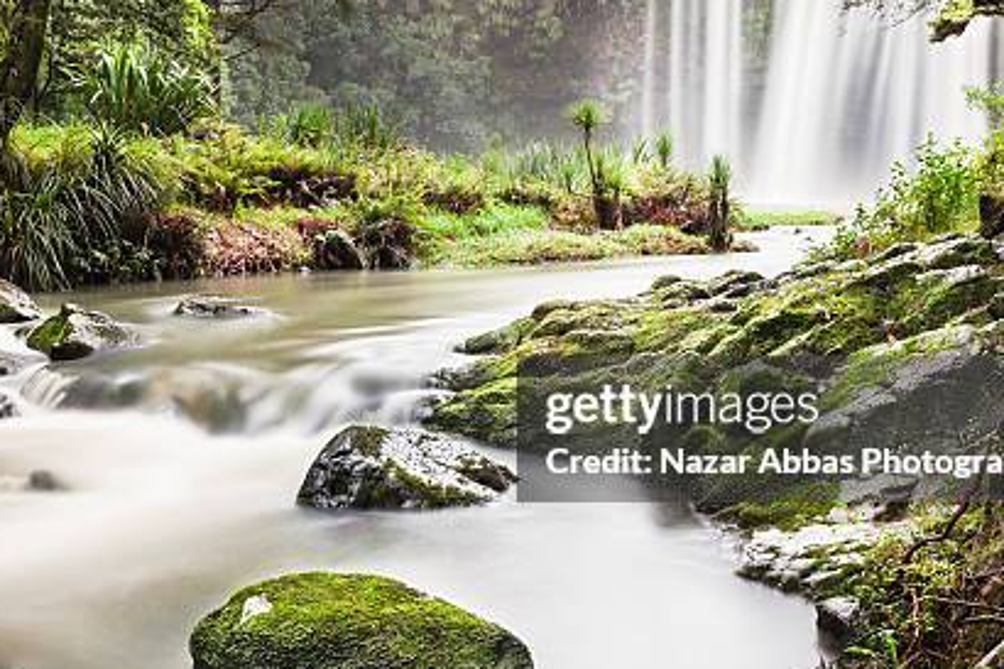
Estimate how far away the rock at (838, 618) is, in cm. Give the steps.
Opposite edges: (837, 595), (837, 639)
Actual size: about 10.9 cm
Size in the image = 639 - 595 = 44 px
Focal length: about 1040 px
Depth = focal length * actual size / size in the image = 1040 * 10.9 / 44 = 257.6 cm
